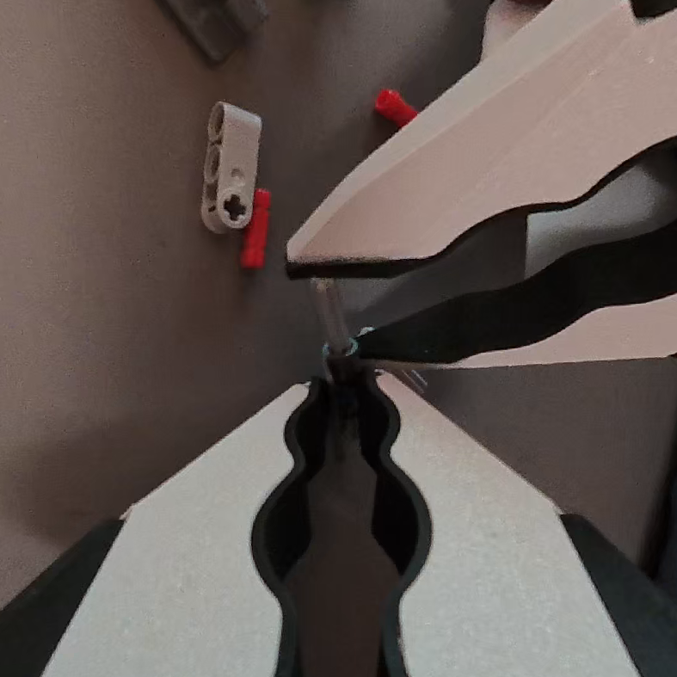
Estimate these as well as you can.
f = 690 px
Question: What distance is there between the spot at (x=480, y=5) and the light grey connector at (x=231, y=163)?
(a) 9 cm
(b) 5 cm
(c) 3 cm
(d) 2 cm
Answer: (a) 9 cm

Question: From where this photo was taken, how far away is the light grey connector at (x=231, y=163)?
(a) 3 cm
(b) 6 cm
(c) 14 cm
Answer: (c) 14 cm

Question: What depth would a depth sensor at the camera report for the thin grey axle at (x=328, y=311)?
(a) 7 cm
(b) 21 cm
(c) 10 cm
(d) 14 cm
Answer: (d) 14 cm

Question: How far is the spot at (x=480, y=5) from me, looking through this camera?
(a) 11 cm
(b) 7 cm
(c) 19 cm
(d) 4 cm
Answer: (c) 19 cm

Question: Range to the spot at (x=644, y=294)?
(a) 7 cm
(b) 26 cm
(c) 52 cm
(d) 13 cm
Answer: (d) 13 cm

Question: If you measured from the camera, how much farther would the spot at (x=341, y=42) be than the spot at (x=15, y=366)?
(a) 4 cm
(b) 2 cm
Answer: (a) 4 cm

Question: depth of the spot at (x=211, y=126)
(a) 14 cm
(b) 4 cm
(c) 10 cm
(d) 6 cm
Answer: (a) 14 cm

Question: Could you tell me how far apart the thin grey axle at (x=328, y=311) and the spot at (x=211, y=126) really are?
(a) 15 cm
(b) 2 cm
(c) 4 cm
(d) 8 cm
Answer: (c) 4 cm

